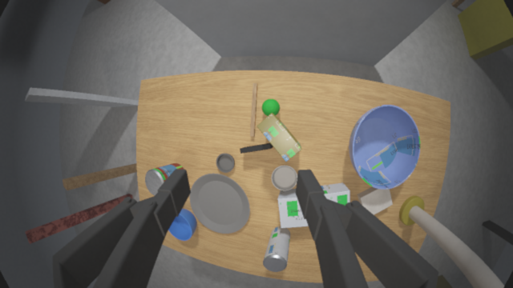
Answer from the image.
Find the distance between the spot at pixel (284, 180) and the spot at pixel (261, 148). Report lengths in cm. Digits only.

10.6

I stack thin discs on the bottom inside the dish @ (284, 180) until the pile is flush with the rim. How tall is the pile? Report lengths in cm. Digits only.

0.9

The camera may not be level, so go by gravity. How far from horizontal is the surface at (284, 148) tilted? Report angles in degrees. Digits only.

0

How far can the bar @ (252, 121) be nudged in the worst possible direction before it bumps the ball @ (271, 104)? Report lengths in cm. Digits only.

1.9

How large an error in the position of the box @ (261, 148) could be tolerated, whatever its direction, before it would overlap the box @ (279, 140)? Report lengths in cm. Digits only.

1.4

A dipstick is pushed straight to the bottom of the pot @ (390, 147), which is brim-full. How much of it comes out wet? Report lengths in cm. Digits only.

7.2

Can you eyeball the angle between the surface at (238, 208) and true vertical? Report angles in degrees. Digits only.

88

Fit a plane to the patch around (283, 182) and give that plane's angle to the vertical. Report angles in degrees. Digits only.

89

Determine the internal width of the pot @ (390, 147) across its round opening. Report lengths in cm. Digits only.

17.7

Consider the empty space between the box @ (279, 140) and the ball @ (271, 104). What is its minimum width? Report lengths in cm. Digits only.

0.7

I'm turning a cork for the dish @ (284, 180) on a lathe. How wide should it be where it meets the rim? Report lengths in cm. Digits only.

6.0

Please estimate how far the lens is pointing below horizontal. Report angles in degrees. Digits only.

77

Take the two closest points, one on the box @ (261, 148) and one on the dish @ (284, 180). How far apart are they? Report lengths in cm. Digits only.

4.8

